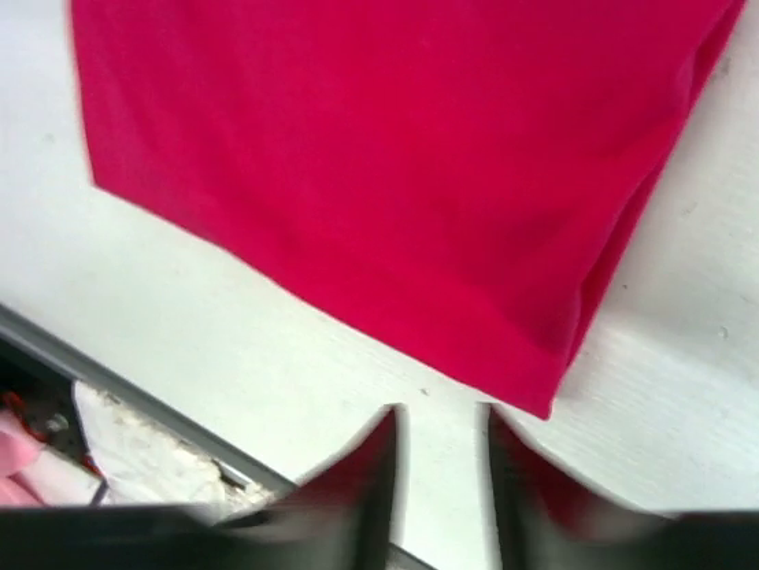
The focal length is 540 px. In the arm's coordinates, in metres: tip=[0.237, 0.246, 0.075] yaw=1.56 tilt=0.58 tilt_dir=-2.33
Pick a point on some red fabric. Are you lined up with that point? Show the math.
Red fabric: pixel (436, 167)
Where the gripper would land: (508, 326)
Gap right in the image: about -0.028 m
Gap up in the image: about 0.052 m
Image right, in the arm's axes = (cos(yaw), sin(yaw)) = (cos(1.56), sin(1.56)) = (0.011, 1.000)
Image up, in the arm's axes = (-sin(yaw), cos(yaw)) = (-1.000, 0.011)
Move = gap right * image right + gap up * image up = -0.028 * (0.011, 1.000) + 0.052 * (-1.000, 0.011) = (-0.052, -0.027) m
New position = tip + move = (0.237, 0.246) + (-0.052, -0.027) = (0.185, 0.219) m
Distance to move = sqrt((-0.052)^2 + (-0.027)^2) = 0.059 m
Lined up (within 0.02 m)? 0.059 >= 0.02, so no
